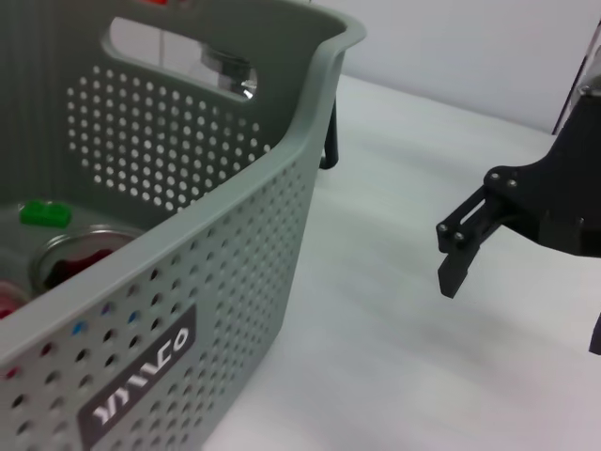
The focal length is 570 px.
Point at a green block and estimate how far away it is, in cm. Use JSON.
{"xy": [43, 212], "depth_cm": 41.1}
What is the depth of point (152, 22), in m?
0.342
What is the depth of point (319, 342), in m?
0.360
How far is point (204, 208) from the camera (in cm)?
18.1
